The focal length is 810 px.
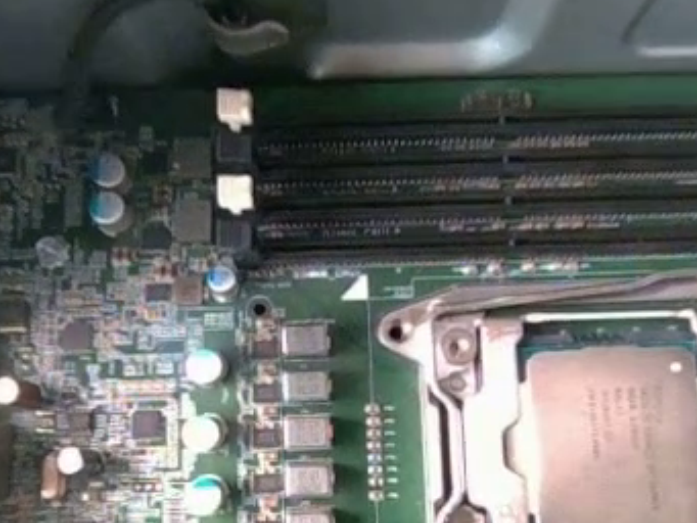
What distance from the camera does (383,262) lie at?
7.61 inches

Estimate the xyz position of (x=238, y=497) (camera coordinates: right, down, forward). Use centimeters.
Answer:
(-2.5, 5.4, 18.2)

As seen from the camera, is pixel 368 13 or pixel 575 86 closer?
pixel 368 13

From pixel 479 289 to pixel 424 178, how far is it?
30 mm

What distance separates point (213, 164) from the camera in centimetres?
18.8

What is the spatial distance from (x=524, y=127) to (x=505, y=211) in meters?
0.02

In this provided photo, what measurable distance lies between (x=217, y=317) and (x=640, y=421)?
0.325 feet

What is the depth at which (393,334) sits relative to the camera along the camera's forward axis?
0.19 meters

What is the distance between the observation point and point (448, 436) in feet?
0.60

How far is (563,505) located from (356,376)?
0.05 m

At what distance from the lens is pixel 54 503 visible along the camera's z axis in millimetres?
181

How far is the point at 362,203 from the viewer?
195mm

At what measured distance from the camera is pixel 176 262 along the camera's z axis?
193 mm

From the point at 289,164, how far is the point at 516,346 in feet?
0.23

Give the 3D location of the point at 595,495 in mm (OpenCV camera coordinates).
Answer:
(54, 51, 176)

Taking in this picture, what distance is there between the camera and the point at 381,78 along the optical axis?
208mm

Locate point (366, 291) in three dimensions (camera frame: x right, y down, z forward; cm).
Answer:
(0.4, 0.7, 19.2)

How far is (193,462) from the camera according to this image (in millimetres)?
183

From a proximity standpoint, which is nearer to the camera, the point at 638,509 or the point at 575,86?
the point at 638,509

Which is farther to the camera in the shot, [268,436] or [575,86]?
[575,86]
